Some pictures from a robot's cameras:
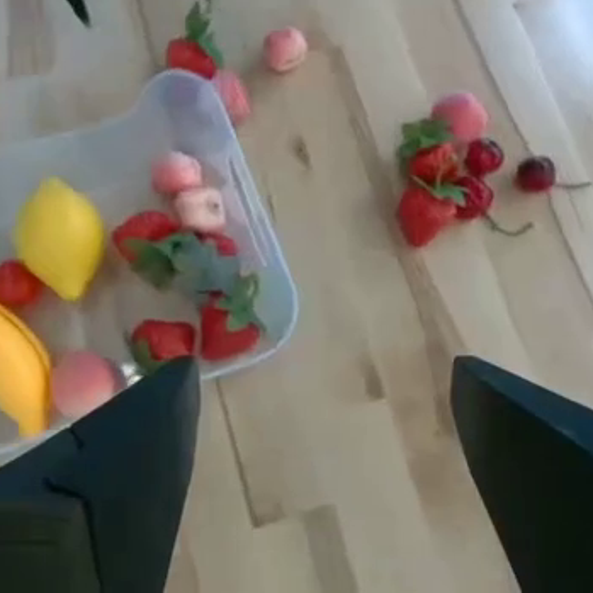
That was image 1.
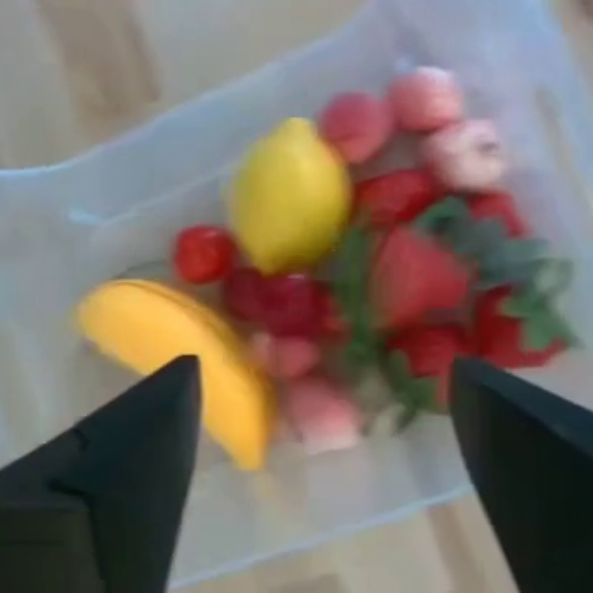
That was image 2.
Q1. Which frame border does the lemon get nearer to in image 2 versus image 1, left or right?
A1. Right

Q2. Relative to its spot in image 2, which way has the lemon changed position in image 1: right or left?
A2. Left

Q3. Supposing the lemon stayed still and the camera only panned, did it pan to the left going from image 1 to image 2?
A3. Yes

